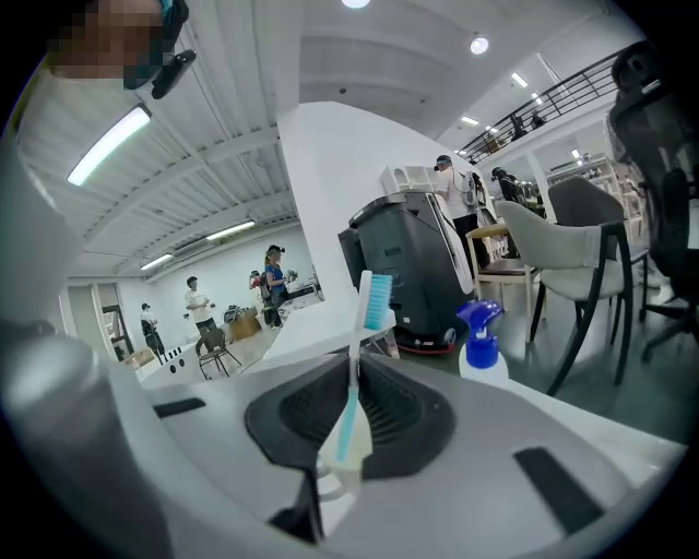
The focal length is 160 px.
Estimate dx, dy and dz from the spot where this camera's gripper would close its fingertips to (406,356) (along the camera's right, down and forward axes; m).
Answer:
(0.363, 0.492, 0.893)

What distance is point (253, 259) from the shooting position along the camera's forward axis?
13.741 ft

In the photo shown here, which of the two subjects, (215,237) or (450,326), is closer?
(450,326)

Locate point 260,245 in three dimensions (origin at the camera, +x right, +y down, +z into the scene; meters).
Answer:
(-2.582, -0.813, 4.231)

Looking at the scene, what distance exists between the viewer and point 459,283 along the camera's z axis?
3.285ft

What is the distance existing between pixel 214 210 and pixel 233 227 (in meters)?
0.566

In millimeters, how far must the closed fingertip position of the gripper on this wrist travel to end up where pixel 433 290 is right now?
938

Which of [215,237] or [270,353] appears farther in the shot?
[215,237]

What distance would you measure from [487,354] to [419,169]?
2.910m

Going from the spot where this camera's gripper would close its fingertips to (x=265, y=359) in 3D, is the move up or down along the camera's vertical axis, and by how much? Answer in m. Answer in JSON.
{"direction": "down", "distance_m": 0.232}

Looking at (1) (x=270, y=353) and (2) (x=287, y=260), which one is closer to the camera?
(1) (x=270, y=353)

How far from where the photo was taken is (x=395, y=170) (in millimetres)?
2152

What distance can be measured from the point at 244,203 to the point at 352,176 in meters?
2.499

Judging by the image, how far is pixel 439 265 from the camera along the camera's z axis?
37.31 inches

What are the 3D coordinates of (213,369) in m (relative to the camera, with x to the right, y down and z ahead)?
(-2.266, 1.552, 1.988)

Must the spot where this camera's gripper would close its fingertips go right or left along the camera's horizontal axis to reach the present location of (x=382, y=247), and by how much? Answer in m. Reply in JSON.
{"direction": "right", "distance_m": 0.198}

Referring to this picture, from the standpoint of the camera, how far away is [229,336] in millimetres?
3526

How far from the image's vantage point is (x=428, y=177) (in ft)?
7.486

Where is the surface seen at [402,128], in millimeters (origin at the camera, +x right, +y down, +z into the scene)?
(942, -2789, 2478)

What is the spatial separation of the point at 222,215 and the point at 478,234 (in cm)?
433.7

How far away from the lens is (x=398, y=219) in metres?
0.924

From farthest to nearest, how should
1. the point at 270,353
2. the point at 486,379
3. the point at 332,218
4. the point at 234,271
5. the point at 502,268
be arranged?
the point at 234,271 → the point at 332,218 → the point at 502,268 → the point at 270,353 → the point at 486,379

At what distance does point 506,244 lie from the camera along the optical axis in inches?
114.83

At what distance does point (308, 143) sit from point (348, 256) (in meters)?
1.122

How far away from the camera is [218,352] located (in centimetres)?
187.3

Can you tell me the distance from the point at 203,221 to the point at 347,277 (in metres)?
3.851

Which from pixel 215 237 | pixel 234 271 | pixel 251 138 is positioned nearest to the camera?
pixel 251 138
